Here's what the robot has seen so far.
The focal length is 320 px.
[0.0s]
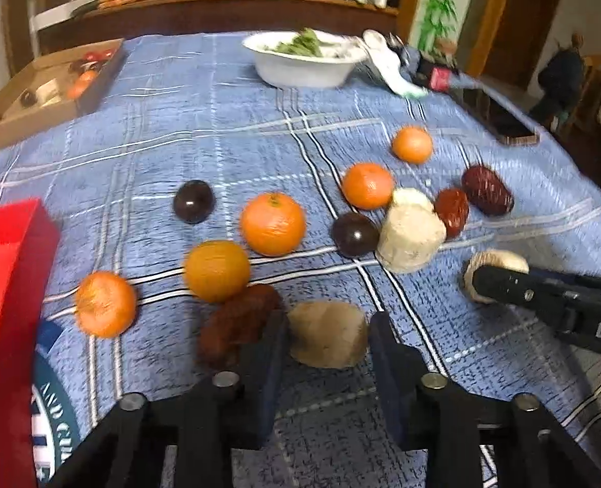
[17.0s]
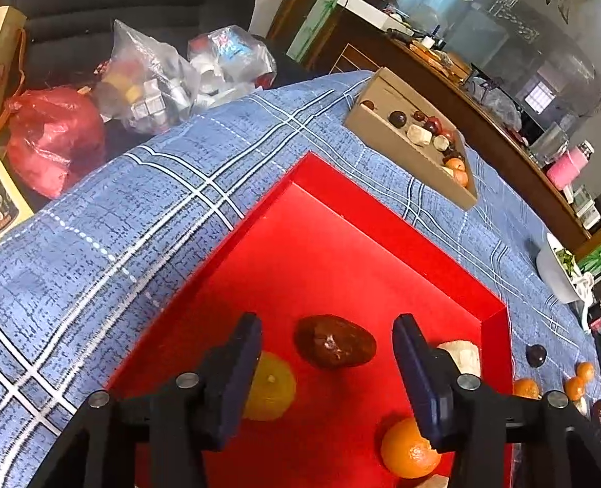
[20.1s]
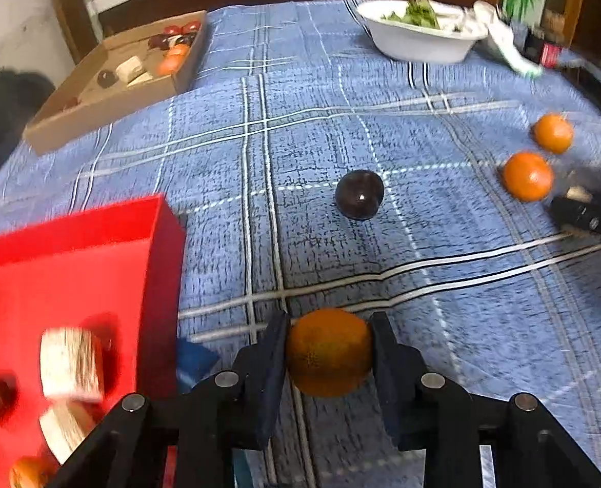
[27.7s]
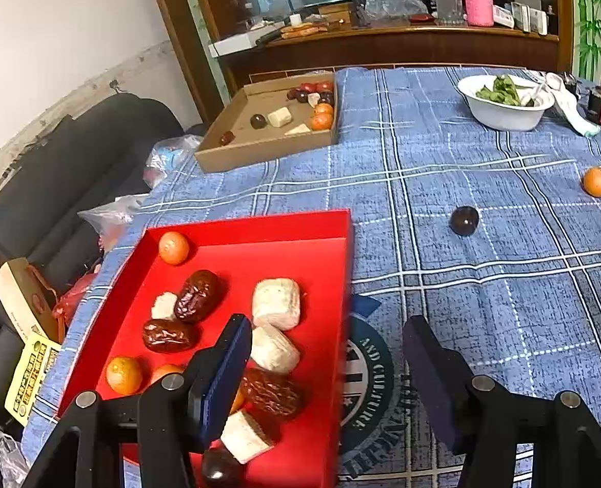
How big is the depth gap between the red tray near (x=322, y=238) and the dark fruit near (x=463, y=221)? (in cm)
4.7 centimeters farther.
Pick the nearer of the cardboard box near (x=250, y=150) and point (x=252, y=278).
It's point (x=252, y=278).
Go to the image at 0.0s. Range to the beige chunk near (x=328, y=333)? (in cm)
I'd estimate 11.4 centimeters.
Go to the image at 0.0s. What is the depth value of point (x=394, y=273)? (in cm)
The camera is 17.6 centimeters from point (x=394, y=273).
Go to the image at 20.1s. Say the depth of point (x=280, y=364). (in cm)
Close to 9.5 centimeters.
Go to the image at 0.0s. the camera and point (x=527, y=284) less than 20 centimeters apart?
Yes
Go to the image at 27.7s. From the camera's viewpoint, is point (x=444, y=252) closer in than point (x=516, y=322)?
No
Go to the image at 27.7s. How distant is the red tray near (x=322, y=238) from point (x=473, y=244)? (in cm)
Approximately 13.7 centimeters.
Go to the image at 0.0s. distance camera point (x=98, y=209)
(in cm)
Roughly 18.7 centimeters.
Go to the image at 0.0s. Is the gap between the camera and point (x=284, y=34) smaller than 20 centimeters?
No
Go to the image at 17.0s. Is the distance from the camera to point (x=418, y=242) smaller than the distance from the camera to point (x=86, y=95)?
Yes
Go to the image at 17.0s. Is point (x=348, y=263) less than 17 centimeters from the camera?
No
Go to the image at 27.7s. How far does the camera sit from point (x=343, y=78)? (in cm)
About 61.3 centimeters.
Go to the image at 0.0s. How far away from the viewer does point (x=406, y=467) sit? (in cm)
About 10.4 centimeters.
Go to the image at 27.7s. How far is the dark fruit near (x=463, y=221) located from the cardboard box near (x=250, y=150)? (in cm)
They're about 28.2 centimeters apart.
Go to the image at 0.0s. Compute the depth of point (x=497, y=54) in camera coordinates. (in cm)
303.4 centimeters or so.
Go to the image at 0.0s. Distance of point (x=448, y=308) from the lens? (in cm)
The camera is 16.2 centimeters from point (x=448, y=308).
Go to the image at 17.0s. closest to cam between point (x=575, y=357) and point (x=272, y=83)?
It looks like point (x=575, y=357) is nearer.
